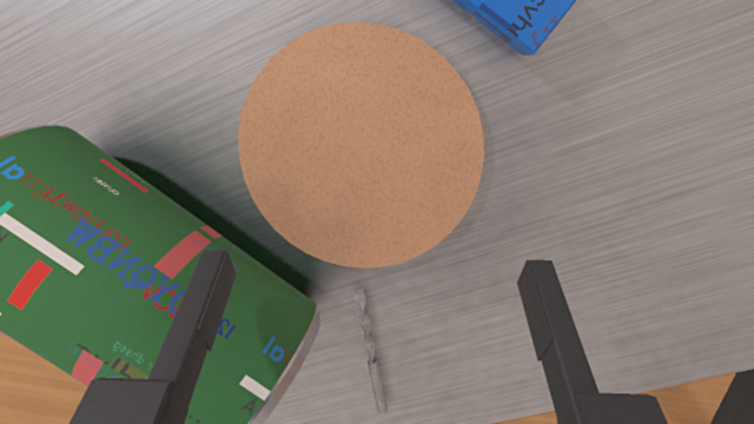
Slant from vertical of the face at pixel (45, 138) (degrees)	4
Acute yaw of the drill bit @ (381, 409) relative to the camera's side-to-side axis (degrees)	81
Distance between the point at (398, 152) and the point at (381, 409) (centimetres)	12.4
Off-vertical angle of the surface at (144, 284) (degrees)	41
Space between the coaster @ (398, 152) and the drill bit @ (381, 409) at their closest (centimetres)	1.2
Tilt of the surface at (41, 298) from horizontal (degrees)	16
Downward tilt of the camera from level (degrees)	69
